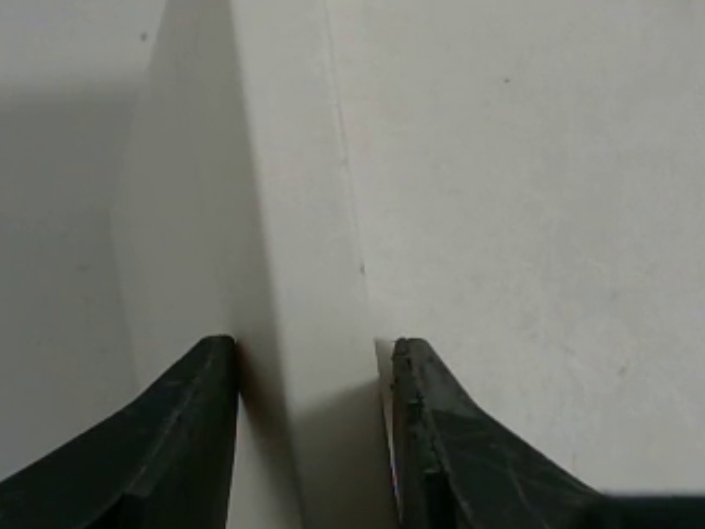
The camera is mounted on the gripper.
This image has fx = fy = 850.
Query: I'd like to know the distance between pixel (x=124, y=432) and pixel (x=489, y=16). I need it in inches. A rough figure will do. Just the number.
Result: 4
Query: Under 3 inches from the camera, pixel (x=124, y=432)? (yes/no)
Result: no
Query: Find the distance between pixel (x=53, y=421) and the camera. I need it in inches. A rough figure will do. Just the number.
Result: 14
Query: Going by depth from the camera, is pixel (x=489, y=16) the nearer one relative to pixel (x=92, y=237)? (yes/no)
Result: yes
